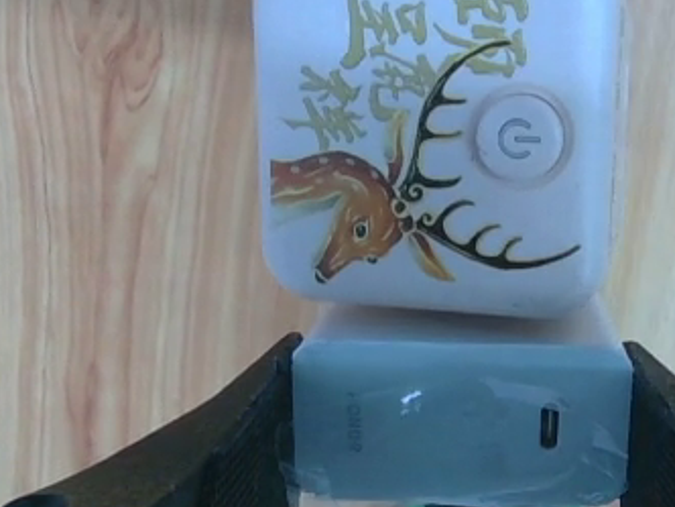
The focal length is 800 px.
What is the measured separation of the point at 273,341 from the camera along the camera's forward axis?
9.32 inches

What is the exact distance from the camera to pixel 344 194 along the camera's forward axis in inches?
4.86

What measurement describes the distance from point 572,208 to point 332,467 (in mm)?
57

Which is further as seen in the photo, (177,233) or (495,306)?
(177,233)

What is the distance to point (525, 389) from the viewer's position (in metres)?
0.12

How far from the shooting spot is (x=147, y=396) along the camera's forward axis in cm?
25.2

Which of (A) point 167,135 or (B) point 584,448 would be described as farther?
(A) point 167,135

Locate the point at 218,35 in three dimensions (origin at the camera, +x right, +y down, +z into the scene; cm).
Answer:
(-3.2, -5.9, 22.4)

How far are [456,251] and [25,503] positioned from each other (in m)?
0.07

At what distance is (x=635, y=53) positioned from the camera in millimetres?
193

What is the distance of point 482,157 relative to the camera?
0.373 ft

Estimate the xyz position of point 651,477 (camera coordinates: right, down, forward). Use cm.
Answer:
(4.5, 3.2, 10.7)

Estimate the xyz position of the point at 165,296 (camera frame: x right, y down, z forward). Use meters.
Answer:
(-0.049, 0.013, 0.244)

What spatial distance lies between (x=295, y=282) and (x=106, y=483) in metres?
0.05

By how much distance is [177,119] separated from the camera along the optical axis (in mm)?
232

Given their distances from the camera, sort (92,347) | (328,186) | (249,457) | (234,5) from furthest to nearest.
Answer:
(92,347) > (234,5) > (328,186) > (249,457)

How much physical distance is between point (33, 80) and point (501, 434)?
18.1 centimetres

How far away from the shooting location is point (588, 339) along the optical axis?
12.2cm

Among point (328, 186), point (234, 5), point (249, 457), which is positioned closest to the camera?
point (249, 457)

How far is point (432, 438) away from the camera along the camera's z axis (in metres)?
0.13

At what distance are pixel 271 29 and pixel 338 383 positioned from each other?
55 millimetres

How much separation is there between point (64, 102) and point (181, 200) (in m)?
0.04
